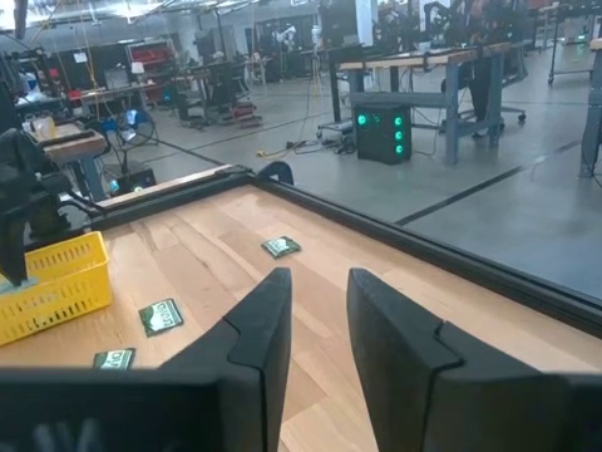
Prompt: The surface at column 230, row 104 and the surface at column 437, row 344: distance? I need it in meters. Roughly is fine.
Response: 4.5 meters

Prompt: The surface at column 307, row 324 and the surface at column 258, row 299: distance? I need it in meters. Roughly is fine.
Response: 0.3 meters

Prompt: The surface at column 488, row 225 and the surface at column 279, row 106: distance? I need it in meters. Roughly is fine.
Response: 2.9 meters

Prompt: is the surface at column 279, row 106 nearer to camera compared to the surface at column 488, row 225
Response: No

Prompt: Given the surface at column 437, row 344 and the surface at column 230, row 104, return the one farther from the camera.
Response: The surface at column 230, row 104

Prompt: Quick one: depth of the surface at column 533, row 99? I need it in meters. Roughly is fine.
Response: 3.9 meters

